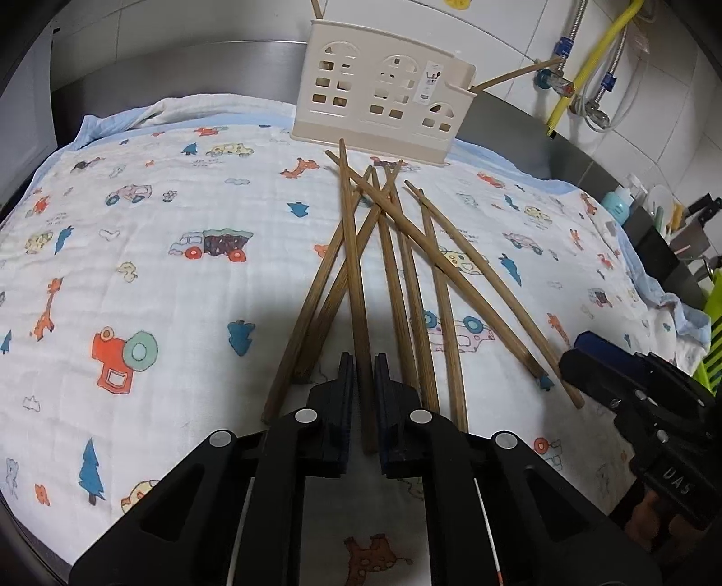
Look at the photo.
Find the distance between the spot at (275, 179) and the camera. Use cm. Roughly 20.8 centimeters from the viewpoint.
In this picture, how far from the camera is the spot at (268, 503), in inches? Its depth is about 1.8 inches.
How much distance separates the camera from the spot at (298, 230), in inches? It's roughly 6.9 inches from the lens.
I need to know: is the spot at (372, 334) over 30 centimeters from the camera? no
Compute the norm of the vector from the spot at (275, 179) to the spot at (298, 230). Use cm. 6.9 centimeters or so.
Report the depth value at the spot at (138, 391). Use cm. About 8.8 centimeters.
